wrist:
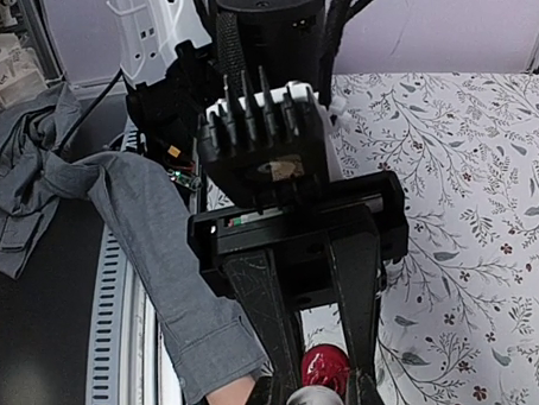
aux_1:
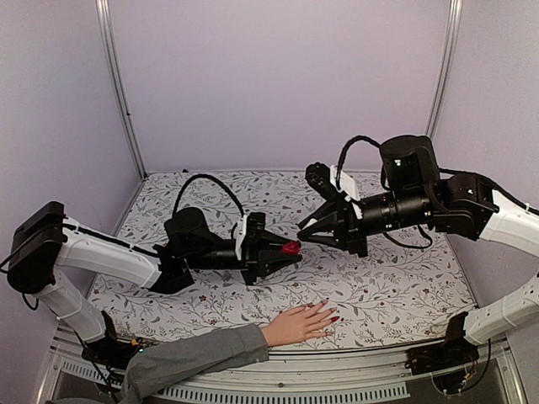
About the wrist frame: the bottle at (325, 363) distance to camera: 14.4 cm.
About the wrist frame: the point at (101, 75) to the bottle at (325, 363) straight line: 74.8 cm.
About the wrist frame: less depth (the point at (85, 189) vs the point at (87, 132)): The point at (85, 189).
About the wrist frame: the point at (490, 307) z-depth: 41.5 cm.
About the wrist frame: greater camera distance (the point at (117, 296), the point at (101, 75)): The point at (101, 75).
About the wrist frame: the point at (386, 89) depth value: 67.2 cm.
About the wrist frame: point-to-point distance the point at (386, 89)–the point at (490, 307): 41.8 cm.
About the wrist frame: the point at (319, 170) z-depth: 12.7 cm.
